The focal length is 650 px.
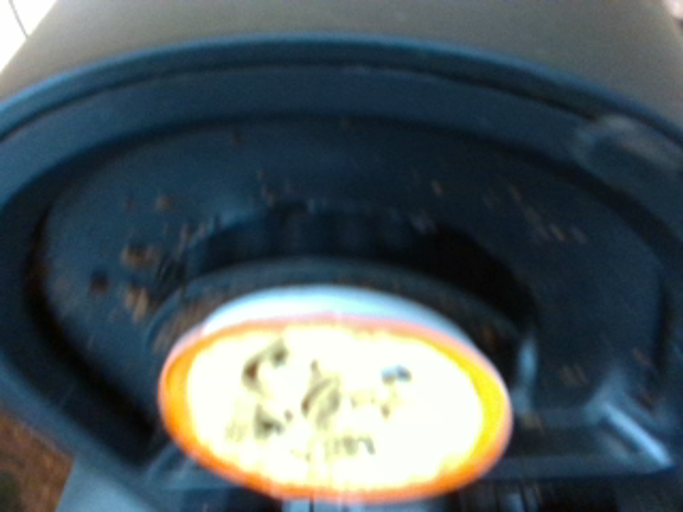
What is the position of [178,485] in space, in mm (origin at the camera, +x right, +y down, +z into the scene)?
(-36, 48, 136)

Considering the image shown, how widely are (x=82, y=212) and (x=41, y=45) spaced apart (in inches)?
0.90

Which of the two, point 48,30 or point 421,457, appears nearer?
point 48,30

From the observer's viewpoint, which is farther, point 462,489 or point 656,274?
point 462,489

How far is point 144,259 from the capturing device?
0.09 meters

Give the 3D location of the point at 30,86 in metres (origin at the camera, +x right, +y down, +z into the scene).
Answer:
(-0.030, -0.015, 0.060)

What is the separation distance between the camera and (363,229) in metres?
0.08

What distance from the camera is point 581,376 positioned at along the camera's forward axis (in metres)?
0.11

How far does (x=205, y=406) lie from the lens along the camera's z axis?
95mm

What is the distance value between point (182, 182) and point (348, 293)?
24mm

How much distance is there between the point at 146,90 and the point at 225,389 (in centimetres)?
4.7

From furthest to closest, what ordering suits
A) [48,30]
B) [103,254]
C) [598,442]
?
[598,442], [103,254], [48,30]

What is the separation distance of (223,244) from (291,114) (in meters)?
0.03

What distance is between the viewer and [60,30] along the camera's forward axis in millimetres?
68

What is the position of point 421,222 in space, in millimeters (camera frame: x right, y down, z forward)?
(9, -4, 82)

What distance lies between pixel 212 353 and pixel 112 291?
2.4cm

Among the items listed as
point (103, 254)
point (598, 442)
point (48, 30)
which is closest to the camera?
point (48, 30)

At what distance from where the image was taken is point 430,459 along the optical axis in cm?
10.3

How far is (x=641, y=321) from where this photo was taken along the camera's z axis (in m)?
0.09

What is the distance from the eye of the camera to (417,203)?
79 mm

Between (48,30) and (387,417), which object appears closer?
(48,30)

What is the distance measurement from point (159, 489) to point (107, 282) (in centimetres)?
6.1

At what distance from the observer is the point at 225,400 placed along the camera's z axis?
0.310ft
